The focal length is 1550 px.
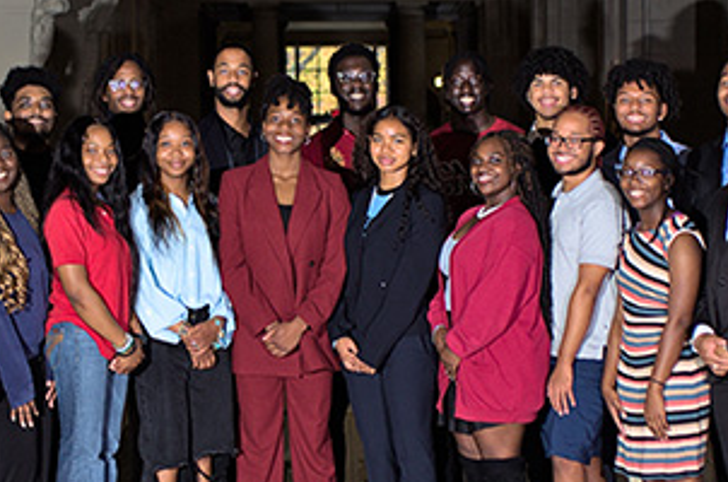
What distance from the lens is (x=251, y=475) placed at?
617cm

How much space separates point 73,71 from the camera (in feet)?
48.0

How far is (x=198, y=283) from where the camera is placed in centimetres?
600

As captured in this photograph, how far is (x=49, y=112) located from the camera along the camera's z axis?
6387mm

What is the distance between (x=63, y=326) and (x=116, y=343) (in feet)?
0.74

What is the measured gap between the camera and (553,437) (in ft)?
19.2

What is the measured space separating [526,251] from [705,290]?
2.16 ft

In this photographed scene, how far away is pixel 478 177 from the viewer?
19.1 ft

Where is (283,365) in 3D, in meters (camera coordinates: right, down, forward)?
(-0.32, 0.49, 6.08)

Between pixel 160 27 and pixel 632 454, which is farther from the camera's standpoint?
pixel 160 27

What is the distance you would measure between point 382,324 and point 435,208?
0.50m

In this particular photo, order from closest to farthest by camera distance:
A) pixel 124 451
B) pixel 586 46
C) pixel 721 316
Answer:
pixel 721 316, pixel 124 451, pixel 586 46

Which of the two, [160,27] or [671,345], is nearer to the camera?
[671,345]

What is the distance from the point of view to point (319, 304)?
6.05 metres

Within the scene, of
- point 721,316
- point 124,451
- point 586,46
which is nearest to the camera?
point 721,316

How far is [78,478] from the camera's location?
5.81m

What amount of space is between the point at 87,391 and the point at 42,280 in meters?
0.45

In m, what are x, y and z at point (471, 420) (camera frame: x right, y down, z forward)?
(0.40, 0.68, 5.85)

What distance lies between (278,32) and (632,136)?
25200 mm

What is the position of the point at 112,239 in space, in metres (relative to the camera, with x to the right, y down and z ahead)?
(-0.95, 0.00, 5.82)

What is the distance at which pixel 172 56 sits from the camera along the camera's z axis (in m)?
29.5

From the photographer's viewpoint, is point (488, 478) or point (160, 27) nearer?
point (488, 478)

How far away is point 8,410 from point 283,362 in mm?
1105
